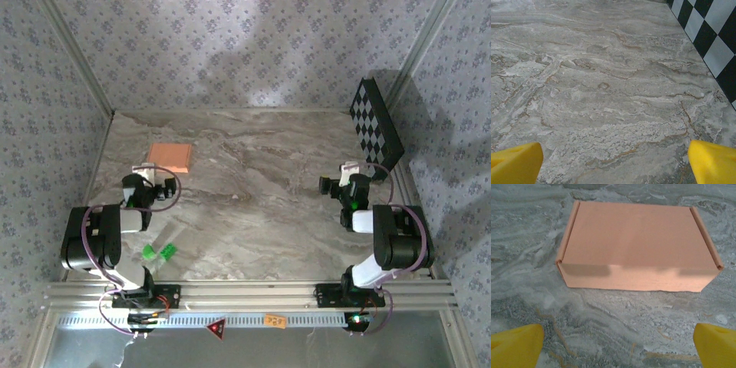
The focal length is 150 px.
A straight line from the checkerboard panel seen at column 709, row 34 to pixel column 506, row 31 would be 33.6 cm long.
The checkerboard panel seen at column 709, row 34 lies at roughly 20.7 cm from the camera.
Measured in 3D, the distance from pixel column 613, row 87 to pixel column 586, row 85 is 3.6 cm.
